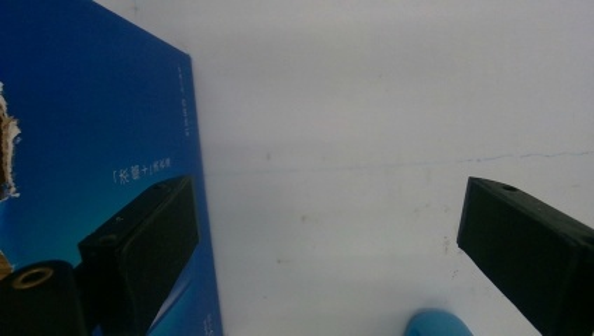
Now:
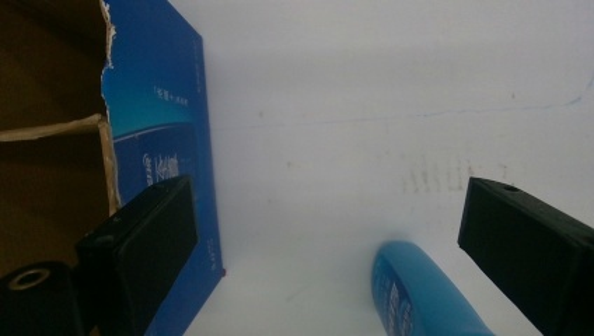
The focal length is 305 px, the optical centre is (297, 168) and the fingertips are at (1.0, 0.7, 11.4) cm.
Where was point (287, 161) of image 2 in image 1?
[302, 214]
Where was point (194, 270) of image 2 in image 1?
out of view
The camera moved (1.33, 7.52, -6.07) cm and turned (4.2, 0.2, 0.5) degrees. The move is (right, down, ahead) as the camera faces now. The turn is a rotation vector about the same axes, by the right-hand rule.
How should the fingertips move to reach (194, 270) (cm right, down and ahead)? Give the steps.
In image 1: out of view, so can't triangulate
Depth by eye: about 22.8 cm
Right of the camera = (x - centre x) * depth / focal length = (194 - 297) * 22.8 / 305 = -7.7 cm
Down from the camera = (y - centre y) * depth / focal length = (270 - 168) * 22.8 / 305 = 7.6 cm
From the fingertips = (right, down, depth) - fingertips = (-7.7, 7.6, 22.8) - (1.0, 0.7, 11.4) = (-8.7, 6.9, 11.4) cm
Between the fingers? no
